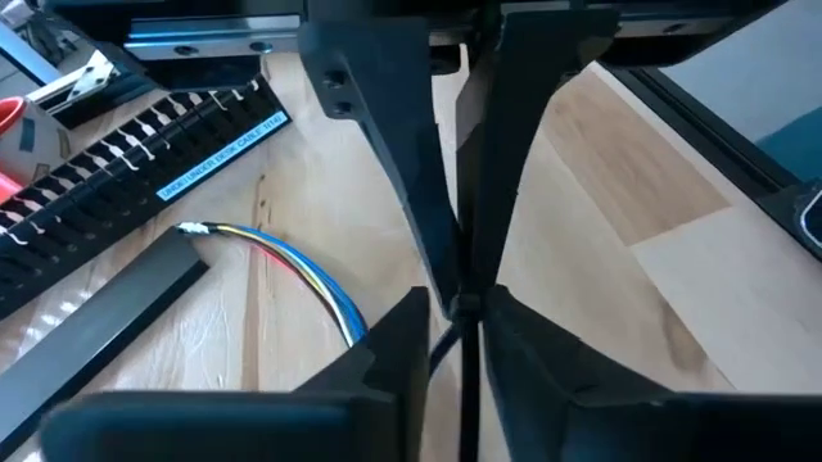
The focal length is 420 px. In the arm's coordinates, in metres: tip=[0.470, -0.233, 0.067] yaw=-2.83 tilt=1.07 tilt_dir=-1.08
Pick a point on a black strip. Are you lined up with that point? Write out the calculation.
Black strip: at (72, 353)
Spot straight below the gripper: (452, 306)
Gap right in the picture ~ -0.237 m
Gap up in the picture ~ 0.043 m, ignoring height (the point only appears below the landing spot because of the viewpoint)
Picture right, in the arm's axes = (cos(yaw), sin(yaw)) = (cos(-2.83), sin(-2.83)) = (-0.952, -0.307)
Picture up, in the arm's axes = (-sin(yaw), cos(yaw)) = (0.307, -0.952)
Move = gap right * picture right + gap up * picture up = -0.237 * (-0.952, -0.307) + 0.043 * (0.307, -0.952) = (0.239, 0.032) m
New position = tip + move = (0.470, -0.233) + (0.239, 0.032) = (0.709, -0.201) m
Distance to move = sqrt(0.239**2 + 0.032**2) = 0.241 m
Lined up (within 0.02 m)? 0.241 >= 0.02, so no
